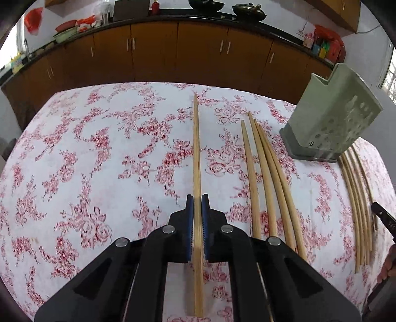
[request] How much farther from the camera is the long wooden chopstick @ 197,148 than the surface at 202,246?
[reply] 0.05 metres
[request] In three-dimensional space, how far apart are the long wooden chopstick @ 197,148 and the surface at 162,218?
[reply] 0.08 metres
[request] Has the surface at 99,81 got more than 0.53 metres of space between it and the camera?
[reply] Yes
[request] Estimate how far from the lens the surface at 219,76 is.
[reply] 1.17 metres
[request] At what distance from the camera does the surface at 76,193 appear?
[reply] 0.12 metres
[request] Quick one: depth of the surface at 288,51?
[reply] 0.88 metres
